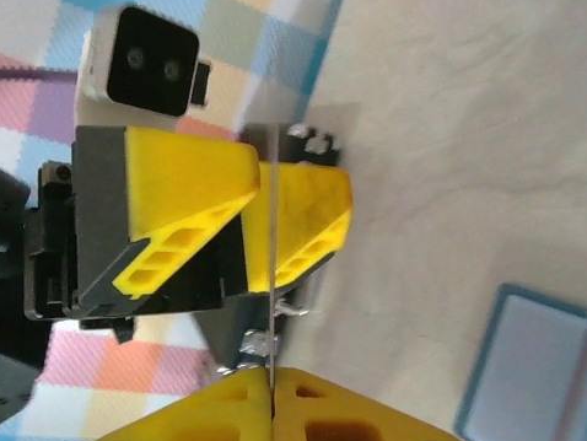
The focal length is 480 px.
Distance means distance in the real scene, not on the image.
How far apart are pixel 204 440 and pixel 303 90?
2.321 ft

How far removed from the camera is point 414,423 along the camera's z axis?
7.0 cm

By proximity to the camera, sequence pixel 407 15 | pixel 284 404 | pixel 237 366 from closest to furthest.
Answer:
pixel 284 404 → pixel 407 15 → pixel 237 366

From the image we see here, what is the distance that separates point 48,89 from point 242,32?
0.275m

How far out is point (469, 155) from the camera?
0.379m

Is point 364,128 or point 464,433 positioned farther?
point 364,128

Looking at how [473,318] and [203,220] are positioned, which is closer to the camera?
[203,220]

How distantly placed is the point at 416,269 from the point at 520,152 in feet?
0.393

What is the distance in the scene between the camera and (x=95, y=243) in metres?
0.139

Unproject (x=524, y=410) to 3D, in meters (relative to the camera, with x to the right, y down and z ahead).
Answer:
(0.132, 0.109, 0.283)

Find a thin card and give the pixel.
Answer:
(273, 334)

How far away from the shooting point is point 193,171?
0.132 meters

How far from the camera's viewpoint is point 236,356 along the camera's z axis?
0.549 metres

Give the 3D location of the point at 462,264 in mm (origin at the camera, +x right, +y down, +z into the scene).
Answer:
(123, 32, 360)

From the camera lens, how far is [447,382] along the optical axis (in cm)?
34.6

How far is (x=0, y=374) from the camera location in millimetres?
241

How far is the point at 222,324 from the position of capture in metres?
0.575

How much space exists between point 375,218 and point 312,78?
13.87 inches
